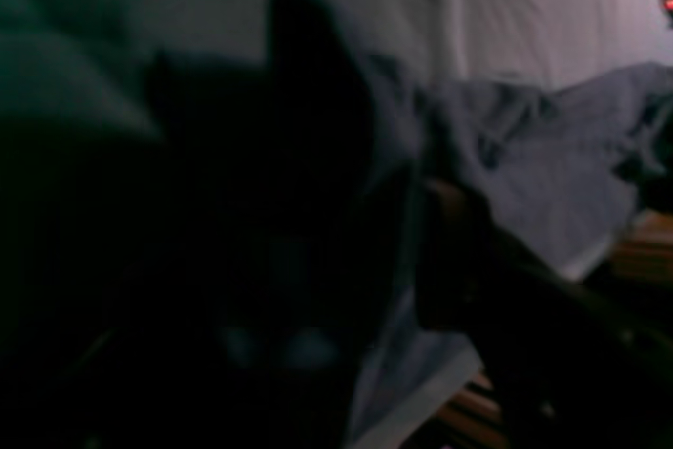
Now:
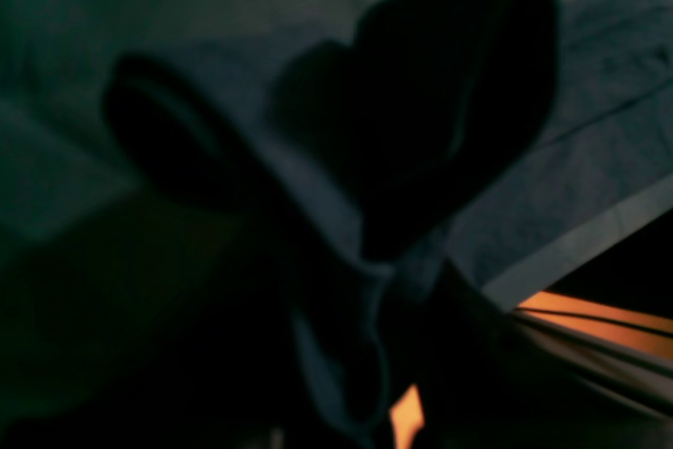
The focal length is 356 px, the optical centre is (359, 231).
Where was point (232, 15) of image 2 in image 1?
out of view
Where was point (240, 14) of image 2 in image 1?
out of view
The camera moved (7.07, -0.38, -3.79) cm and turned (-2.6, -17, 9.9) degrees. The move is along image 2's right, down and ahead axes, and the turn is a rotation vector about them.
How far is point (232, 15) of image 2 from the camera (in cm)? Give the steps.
Match in image 1: out of view, so can't triangulate
Depth ~ 13.1 cm
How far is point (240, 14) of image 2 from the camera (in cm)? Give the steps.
Match in image 1: out of view, so can't triangulate
Depth ~ 13.2 cm
